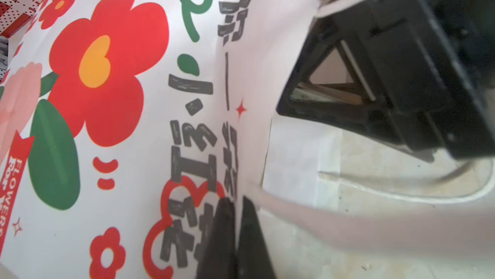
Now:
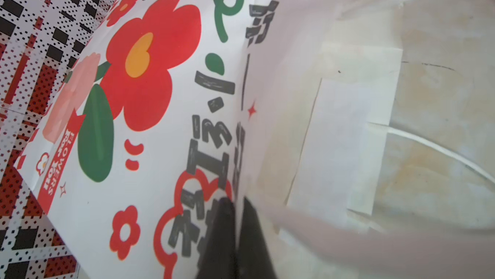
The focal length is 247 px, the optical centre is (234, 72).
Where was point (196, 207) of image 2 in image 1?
moved
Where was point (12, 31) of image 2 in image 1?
out of view
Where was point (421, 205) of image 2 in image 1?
[291, 192]
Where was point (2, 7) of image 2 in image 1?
out of view
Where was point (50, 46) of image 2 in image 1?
out of view
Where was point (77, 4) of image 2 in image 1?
out of view
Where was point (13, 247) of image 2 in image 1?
out of view
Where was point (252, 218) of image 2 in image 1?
on the gripper
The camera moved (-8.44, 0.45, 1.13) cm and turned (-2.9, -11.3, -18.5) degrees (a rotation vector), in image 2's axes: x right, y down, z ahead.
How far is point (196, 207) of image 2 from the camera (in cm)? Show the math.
Match in image 1: it moved, so can't triangulate
Depth ≈ 10.5 cm
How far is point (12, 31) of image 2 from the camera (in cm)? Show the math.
Match in image 1: out of view, so can't triangulate
Depth ≈ 33.0 cm
